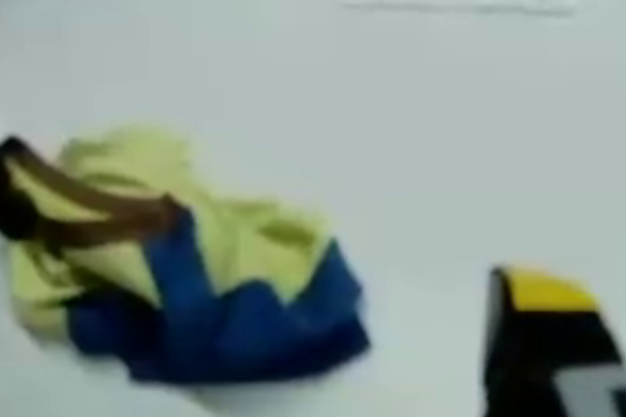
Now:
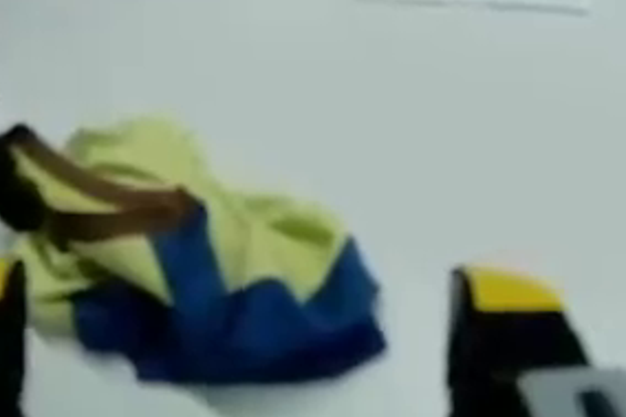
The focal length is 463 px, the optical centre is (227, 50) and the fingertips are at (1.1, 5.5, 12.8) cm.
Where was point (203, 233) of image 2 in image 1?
[190, 239]
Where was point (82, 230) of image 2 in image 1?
[74, 238]
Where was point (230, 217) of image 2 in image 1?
[217, 222]
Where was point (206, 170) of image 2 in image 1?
[194, 178]
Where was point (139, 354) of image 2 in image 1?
[132, 356]
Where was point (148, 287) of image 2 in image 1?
[139, 292]
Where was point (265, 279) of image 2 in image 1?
[251, 281]
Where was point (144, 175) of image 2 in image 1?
[133, 183]
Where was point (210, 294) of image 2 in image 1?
[198, 297]
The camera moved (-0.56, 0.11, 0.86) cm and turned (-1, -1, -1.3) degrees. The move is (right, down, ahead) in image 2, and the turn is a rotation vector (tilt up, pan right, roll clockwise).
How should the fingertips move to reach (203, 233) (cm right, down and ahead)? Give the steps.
In image 1: (190, 239)
Lens distortion: small
With the camera's turn undone = (190, 239) rotated by (1, 1, 1.3) degrees = (194, 229)
Disparity in x = 194 - 203 = -9 px, too small to triangulate
Depth ≈ 23.2 cm
Right of the camera ≈ -1.3 cm
Down from the camera ≈ 9.7 cm
From the fingertips = (right, down, depth) - fingertips = (-1.3, 9.7, 23.2) - (1.1, 5.5, 12.8) = (-2.4, 4.2, 10.4) cm
Between the fingers? no
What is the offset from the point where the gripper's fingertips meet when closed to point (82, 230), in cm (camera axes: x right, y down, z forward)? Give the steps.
In image 1: (74, 238)
Lens distortion: too large to triangulate
Depth ≈ 24.0 cm
Right of the camera ≈ -8.3 cm
Down from the camera ≈ 10.2 cm
From the fingertips = (right, down, depth) - fingertips = (-8.3, 10.2, 24.0) - (1.1, 5.5, 12.8) = (-9.4, 4.7, 11.2) cm
Between the fingers? no
